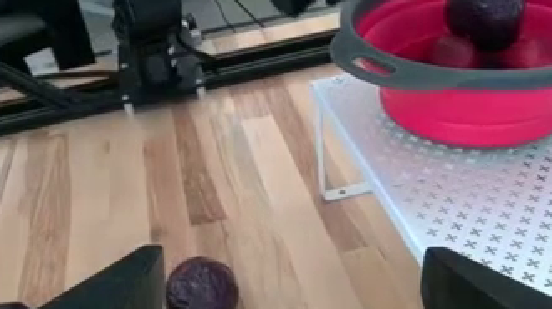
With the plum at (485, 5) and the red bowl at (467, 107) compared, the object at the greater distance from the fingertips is the plum.
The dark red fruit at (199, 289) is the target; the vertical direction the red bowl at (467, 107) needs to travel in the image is down.
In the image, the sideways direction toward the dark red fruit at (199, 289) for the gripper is left.
